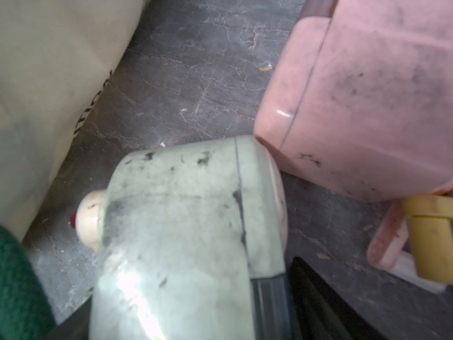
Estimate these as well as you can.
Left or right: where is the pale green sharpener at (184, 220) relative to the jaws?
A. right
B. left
B
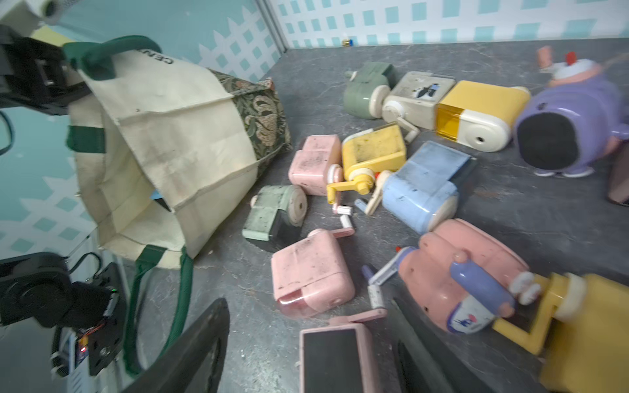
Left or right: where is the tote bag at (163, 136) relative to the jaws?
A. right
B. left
B
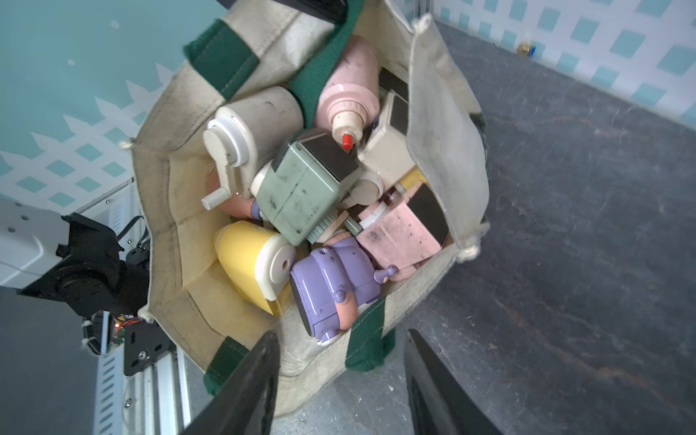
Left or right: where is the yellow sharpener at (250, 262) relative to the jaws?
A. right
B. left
B
